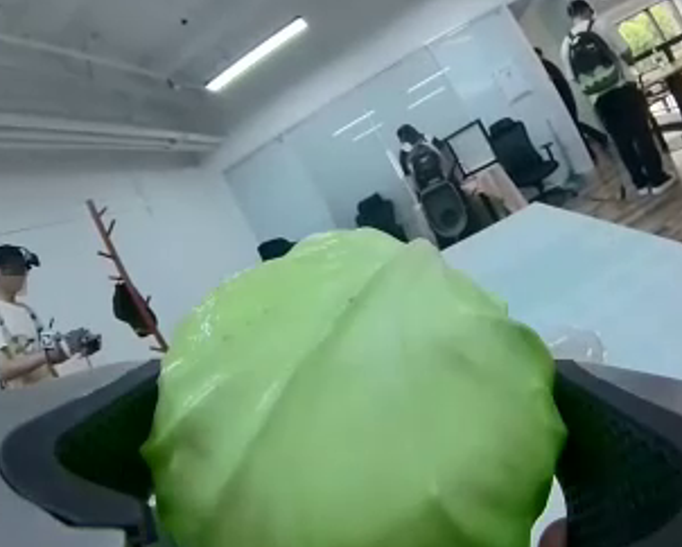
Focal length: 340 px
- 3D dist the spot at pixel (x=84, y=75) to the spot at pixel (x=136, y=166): 1.0 meters
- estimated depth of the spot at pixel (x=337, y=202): 4.0 meters
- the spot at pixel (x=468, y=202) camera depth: 2.7 meters
